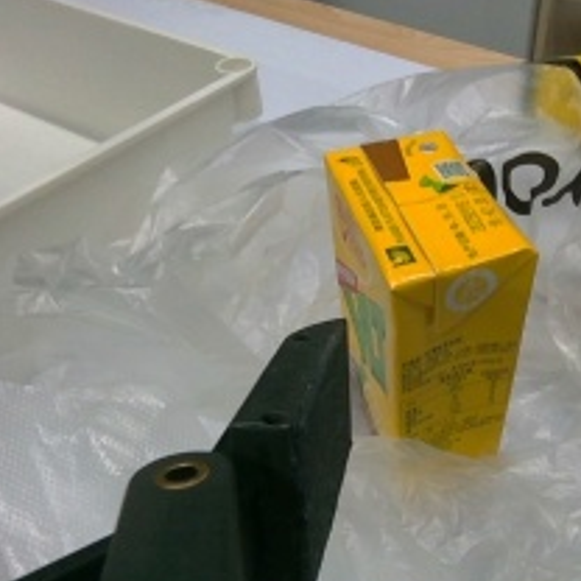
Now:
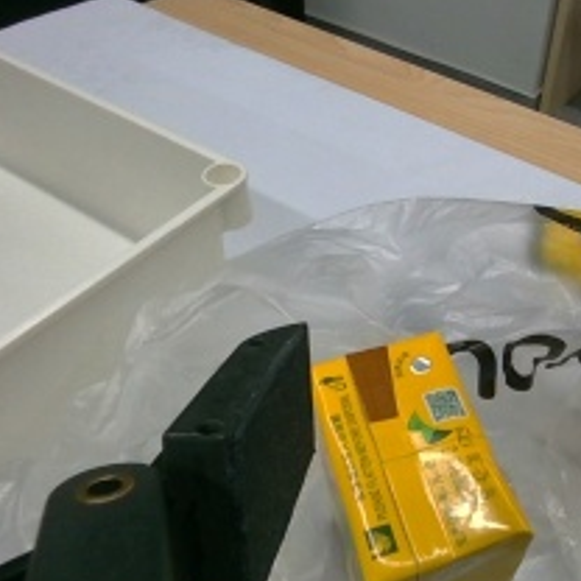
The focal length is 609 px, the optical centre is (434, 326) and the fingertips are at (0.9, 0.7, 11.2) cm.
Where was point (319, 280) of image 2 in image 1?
[331, 125]
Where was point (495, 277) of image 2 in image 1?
[492, 119]
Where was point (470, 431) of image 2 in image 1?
[476, 185]
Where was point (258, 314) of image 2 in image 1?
[275, 151]
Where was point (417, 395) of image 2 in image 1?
[426, 165]
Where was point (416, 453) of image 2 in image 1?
[428, 200]
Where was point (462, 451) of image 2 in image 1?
[469, 196]
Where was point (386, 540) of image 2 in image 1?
[405, 254]
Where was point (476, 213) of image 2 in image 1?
[472, 74]
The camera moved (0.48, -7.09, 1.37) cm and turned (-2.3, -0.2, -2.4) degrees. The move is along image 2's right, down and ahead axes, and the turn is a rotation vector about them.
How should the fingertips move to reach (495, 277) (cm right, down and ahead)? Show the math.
Match in image 1: (492, 119)
Lens distortion: small
Corrected for the turn = (492, 119) rotated by (2.3, 0.2, 2.4) degrees = (504, 94)
Shift in y = 94 - 277 = -183 px
Pixels from centre = 94 - 326 = -232 px
Depth = (focal length * move down - pixels from centre * move ahead) / shift = (609 * (-7.09) - (-232) * 1.37) / (-183) = (-4317.81 - (-317.84)) / (-183) = -3999.97 / (-183) = 21.9 cm
Right of the camera = (x - centre x) * depth / focal length = (495 - 434) * 21.9 / 609 = 2.2 cm
Down from the camera = (y - centre y) * depth / focal length = (277 - 326) * 21.9 / 609 = -1.8 cm
From the fingertips = (right, down, depth) - fingertips = (2.2, -1.8, 21.9) - (0.9, 0.7, 11.2) = (1.3, -2.5, 10.7) cm
Between the fingers? no
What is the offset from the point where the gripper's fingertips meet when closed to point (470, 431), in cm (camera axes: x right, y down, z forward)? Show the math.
Match in image 1: (476, 185)
Lens distortion: small
Corrected for the turn = (476, 185) rotated by (2.3, 0.2, 2.4) degrees = (485, 161)
Shift in y = 161 - 431 = -270 px
Pixels from centre = 161 - 326 = -165 px
Depth = (focal length * move down - pixels from centre * move ahead) / shift = (609 * (-7.09) - (-165) * 1.37) / (-270) = (-4317.81 - (-226.05)) / (-270) = -4091.76 / (-270) = 15.2 cm
Right of the camera = (x - centre x) * depth / focal length = (470 - 434) * 15.2 / 609 = 0.9 cm
Down from the camera = (y - centre y) * depth / focal length = (431 - 326) * 15.2 / 609 = 2.6 cm
From the fingertips = (right, down, depth) - fingertips = (0.9, 2.6, 15.2) - (0.9, 0.7, 11.2) = (0.0, 1.9, 4.0) cm
Between the fingers? no
